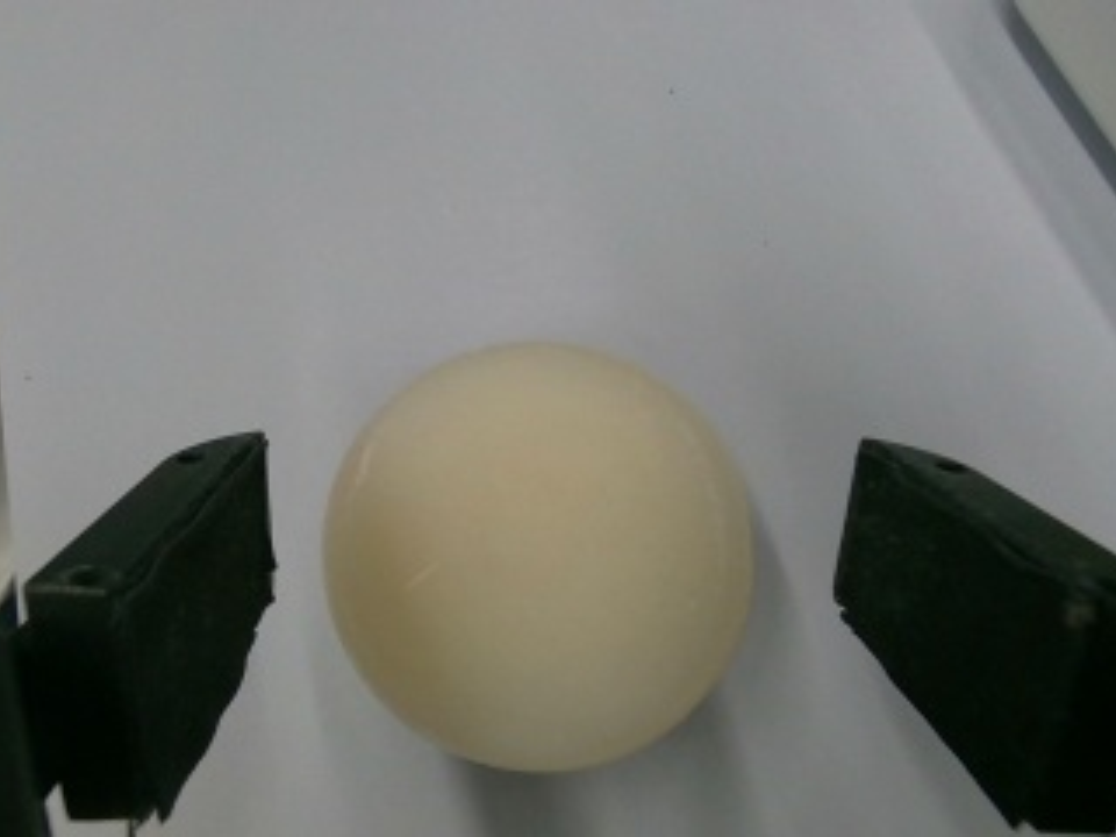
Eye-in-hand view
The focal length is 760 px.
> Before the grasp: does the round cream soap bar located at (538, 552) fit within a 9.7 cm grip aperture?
Yes.
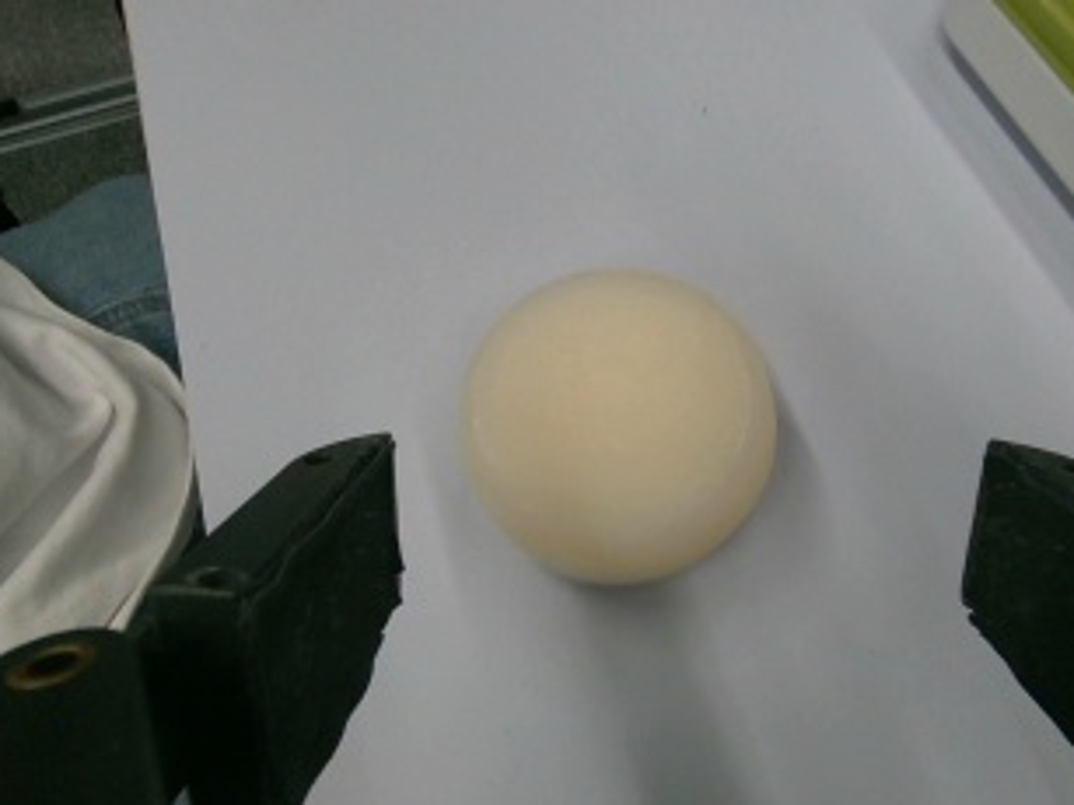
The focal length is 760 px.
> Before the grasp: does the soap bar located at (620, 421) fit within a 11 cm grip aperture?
Yes.
